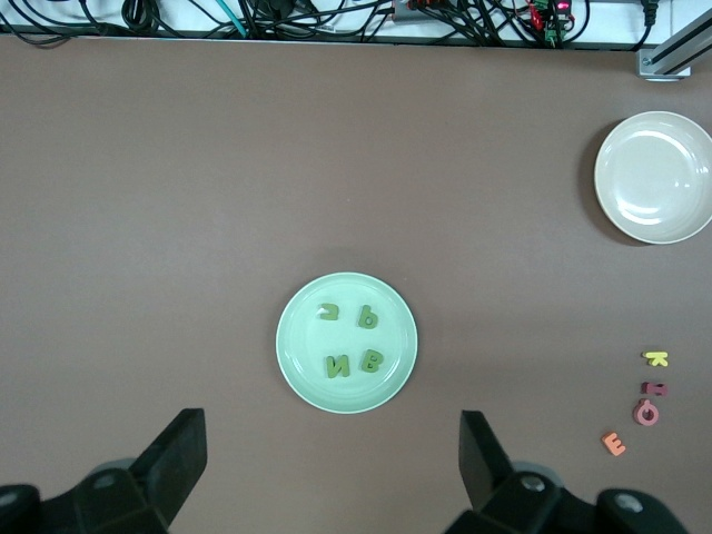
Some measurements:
Check whether the width of the light green plate is under 0.086 meters. No
So how far away from us is the green letter near (335,366) in this picture? No need to be exact. Tell me briefly. Depth: 0.62 meters.
What's the depth of the light green plate in this frame? No need to be exact. Tell me briefly. About 0.63 meters.
